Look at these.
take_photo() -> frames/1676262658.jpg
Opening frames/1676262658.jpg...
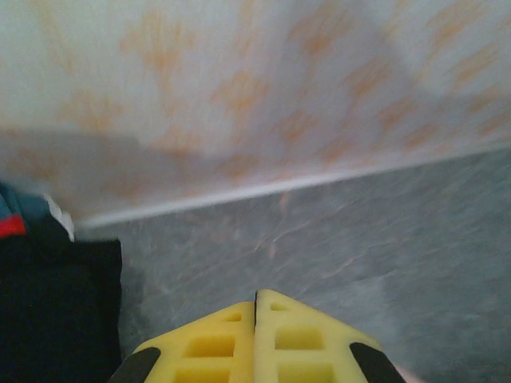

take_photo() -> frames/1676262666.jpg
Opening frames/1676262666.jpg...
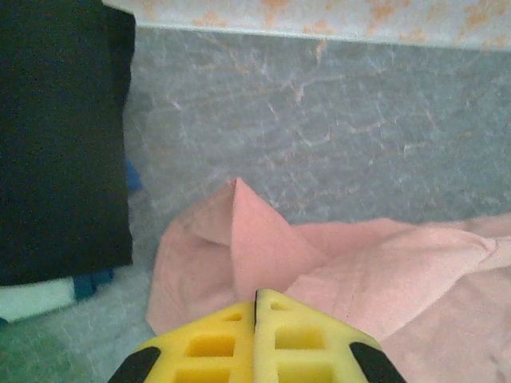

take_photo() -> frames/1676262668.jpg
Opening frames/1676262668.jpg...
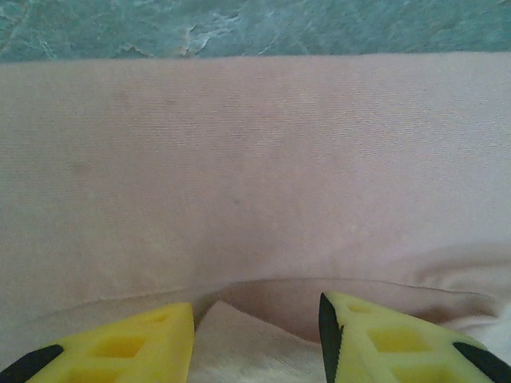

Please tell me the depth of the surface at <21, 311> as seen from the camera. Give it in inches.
3.6 in
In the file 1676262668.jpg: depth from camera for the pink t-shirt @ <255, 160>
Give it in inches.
4.2 in
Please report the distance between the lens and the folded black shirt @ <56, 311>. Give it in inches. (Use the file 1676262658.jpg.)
9.1 in
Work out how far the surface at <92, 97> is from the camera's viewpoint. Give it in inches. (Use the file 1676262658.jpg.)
10.8 in
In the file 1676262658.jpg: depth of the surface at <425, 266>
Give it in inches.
16.1 in
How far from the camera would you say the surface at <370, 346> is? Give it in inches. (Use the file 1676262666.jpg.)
2.4 in
